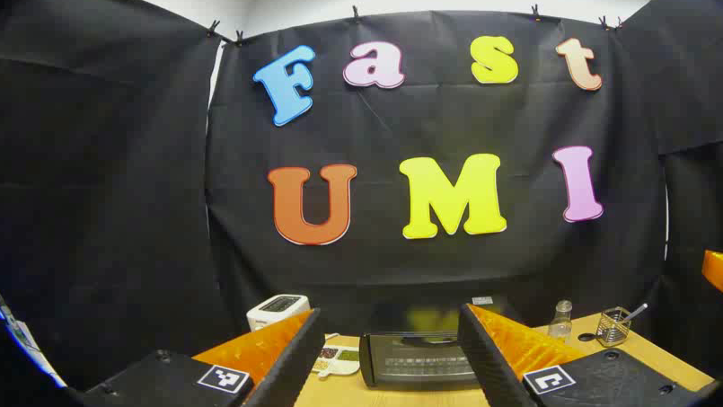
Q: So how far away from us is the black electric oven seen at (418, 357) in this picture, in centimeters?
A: 48.7 centimeters
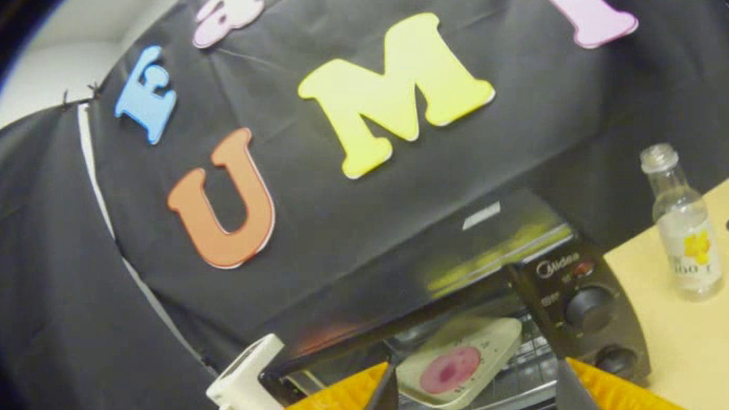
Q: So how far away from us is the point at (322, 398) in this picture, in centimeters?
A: 11.2 centimeters
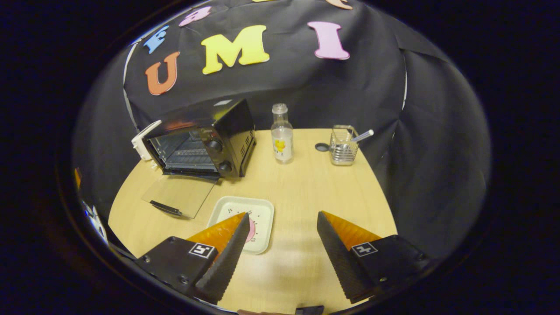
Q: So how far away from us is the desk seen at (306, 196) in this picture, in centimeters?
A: 34.6 centimeters
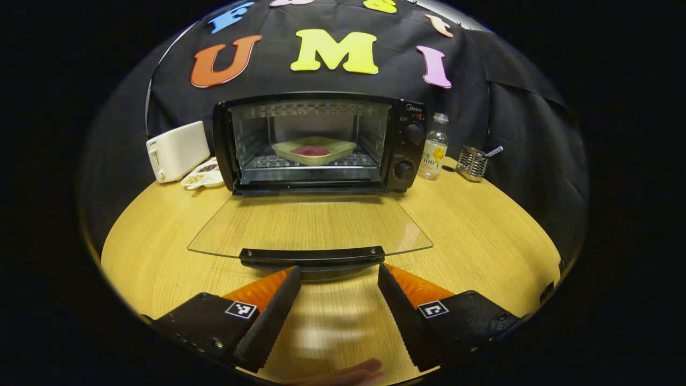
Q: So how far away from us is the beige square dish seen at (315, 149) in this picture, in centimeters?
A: 32.0 centimeters
